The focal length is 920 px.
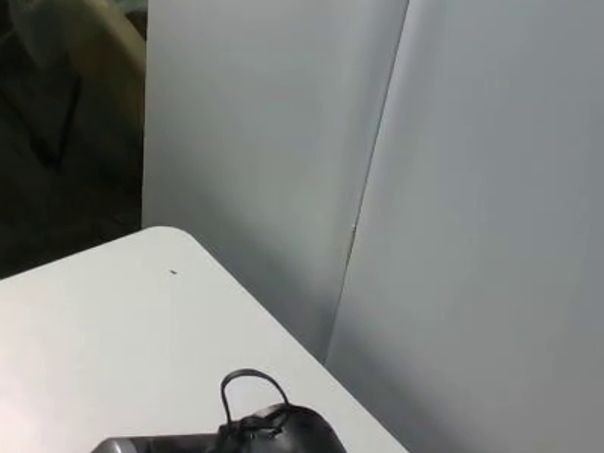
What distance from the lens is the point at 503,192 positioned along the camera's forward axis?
2.391ft

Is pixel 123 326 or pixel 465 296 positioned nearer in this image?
pixel 465 296

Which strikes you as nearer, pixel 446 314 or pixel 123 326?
pixel 446 314

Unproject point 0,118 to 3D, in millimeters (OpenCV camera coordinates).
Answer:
(-857, -308, 2591)

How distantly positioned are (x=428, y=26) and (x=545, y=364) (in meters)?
0.285

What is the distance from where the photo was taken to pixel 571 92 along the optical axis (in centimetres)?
65.0

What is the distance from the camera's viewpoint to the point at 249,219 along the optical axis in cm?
106.0

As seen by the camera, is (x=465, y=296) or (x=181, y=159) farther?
(x=181, y=159)

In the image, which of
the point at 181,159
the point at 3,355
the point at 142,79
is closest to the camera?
the point at 3,355

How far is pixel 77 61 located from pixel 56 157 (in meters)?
0.503

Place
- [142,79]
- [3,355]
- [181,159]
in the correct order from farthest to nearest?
[142,79] → [181,159] → [3,355]

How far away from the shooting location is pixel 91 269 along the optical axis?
3.268ft

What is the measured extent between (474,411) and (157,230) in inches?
16.88

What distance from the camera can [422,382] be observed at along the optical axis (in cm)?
89.3

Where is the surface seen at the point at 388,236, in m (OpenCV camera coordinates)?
(0.080, 0.009, 0.861)

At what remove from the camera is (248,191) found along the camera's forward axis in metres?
1.039

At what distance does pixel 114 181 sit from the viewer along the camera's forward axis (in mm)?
2432

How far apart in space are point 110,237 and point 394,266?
150.0 cm

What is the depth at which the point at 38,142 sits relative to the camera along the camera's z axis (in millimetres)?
2524

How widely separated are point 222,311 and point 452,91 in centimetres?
37.0

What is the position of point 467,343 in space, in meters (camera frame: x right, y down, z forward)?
(0.145, 0.104, 0.821)

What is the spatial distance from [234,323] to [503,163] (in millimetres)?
366

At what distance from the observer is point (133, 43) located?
184.7 centimetres
